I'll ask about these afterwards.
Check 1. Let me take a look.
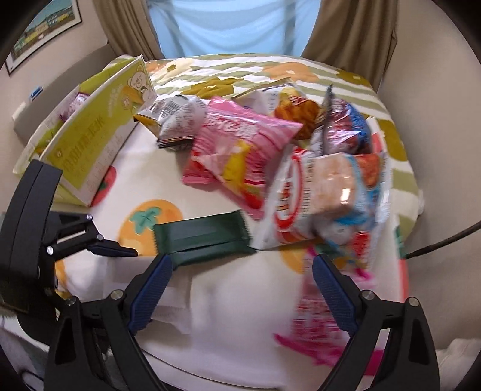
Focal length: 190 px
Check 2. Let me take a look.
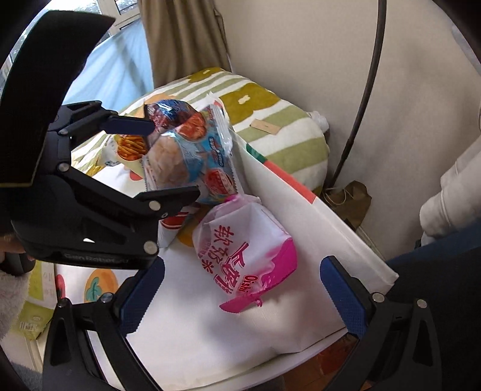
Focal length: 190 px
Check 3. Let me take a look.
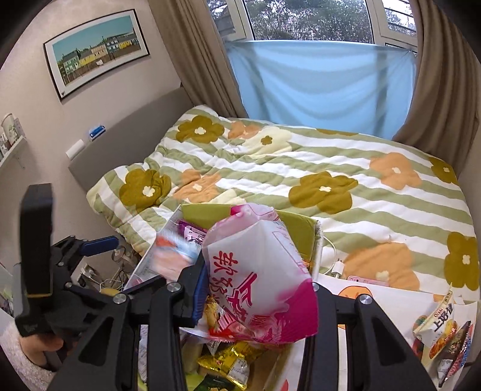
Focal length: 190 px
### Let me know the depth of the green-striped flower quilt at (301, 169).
Somewhere near 756 millimetres.

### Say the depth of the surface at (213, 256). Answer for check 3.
Close to 96 millimetres.

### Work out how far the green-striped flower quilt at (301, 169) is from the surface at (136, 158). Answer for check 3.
About 920 millimetres, straight-line.

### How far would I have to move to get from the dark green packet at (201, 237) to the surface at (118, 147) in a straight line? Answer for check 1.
Straight line: 231 millimetres.

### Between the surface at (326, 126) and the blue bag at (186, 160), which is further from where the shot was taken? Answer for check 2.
I'd go with the surface at (326, 126).

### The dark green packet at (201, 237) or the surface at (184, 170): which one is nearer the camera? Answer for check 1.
The dark green packet at (201, 237).

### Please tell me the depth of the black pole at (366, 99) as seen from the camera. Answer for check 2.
Looks like 275 millimetres.

